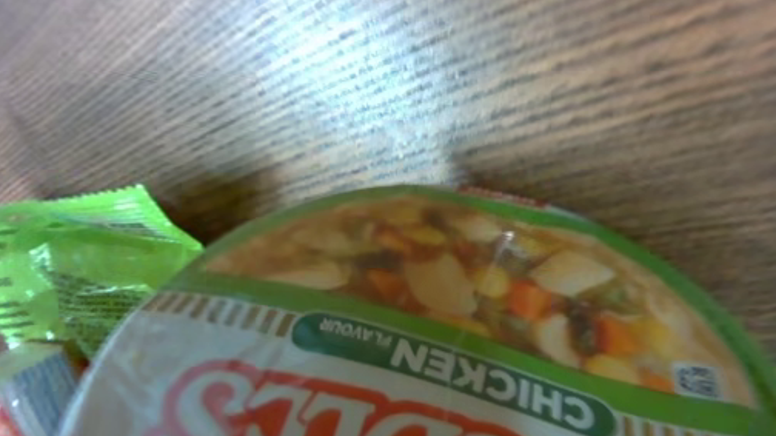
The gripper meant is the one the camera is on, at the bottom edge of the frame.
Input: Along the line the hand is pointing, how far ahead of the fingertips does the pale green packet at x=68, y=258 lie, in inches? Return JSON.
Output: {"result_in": 2.6}
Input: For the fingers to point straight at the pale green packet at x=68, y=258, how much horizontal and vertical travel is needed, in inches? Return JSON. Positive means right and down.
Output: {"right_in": -4.6, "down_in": -0.2}
